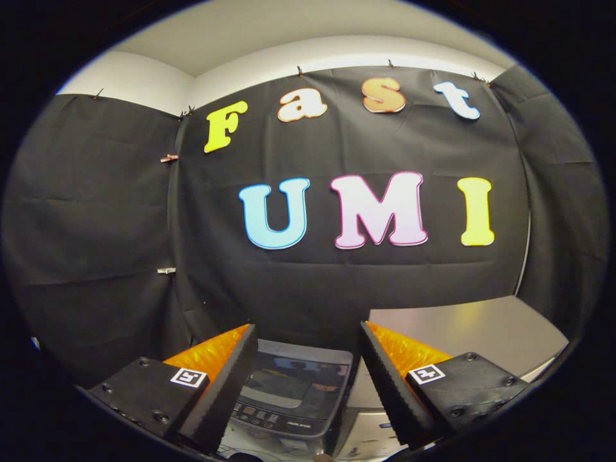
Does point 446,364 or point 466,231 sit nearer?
point 446,364

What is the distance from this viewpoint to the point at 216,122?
973 millimetres

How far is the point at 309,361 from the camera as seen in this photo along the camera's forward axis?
0.46m

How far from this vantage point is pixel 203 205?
974 mm

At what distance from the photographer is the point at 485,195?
1.925ft

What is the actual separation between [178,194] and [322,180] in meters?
0.83

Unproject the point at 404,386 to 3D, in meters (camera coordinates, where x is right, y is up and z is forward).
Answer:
(0.041, -0.075, 0.057)

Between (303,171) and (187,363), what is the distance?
2.715 feet

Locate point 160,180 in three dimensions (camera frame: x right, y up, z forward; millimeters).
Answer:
(-847, 344, 965)

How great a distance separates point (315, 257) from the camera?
806 mm

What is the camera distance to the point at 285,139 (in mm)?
845

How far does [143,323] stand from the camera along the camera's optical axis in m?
0.72

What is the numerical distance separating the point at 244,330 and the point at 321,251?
681 mm

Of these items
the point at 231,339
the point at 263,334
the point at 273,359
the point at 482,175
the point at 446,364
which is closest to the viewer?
the point at 446,364

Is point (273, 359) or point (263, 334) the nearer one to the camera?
point (273, 359)

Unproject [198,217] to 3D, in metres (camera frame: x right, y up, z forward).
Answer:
(-0.566, 0.087, 0.985)

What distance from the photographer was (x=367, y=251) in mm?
747

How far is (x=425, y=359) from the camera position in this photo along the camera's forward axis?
0.07 m

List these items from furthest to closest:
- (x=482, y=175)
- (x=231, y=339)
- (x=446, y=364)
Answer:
(x=482, y=175) > (x=231, y=339) > (x=446, y=364)

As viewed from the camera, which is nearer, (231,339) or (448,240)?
(231,339)

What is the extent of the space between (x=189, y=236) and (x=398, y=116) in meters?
1.21

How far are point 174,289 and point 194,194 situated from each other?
2.010 feet

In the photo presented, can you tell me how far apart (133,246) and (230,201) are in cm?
57.2
